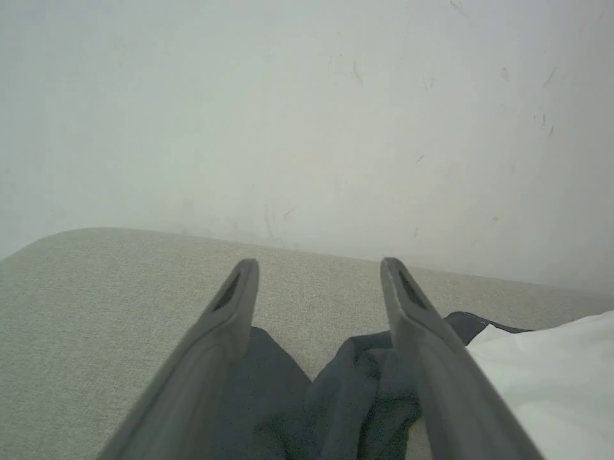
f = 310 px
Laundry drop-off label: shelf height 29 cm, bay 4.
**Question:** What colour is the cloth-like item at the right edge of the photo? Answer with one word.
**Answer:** White

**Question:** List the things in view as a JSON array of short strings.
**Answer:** ["gripper fingers", "dark cloth", "white cloth-like item", "greyish-beige surface", "pale wall"]

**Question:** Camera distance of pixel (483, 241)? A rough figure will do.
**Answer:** About 21 in from the camera.

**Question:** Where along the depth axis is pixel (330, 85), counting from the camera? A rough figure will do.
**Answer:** About 18 in from the camera.

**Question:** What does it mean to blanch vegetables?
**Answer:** Boil them briefly, then cool them quickly.

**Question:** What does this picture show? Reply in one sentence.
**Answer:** Two grey gripper fingers reach over a dark crumpled cloth and a white cloth-like item on a greyish-beige surface, with a pale scuffed wall behind.

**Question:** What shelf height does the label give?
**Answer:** The label gives a shelf height of 29 cm.

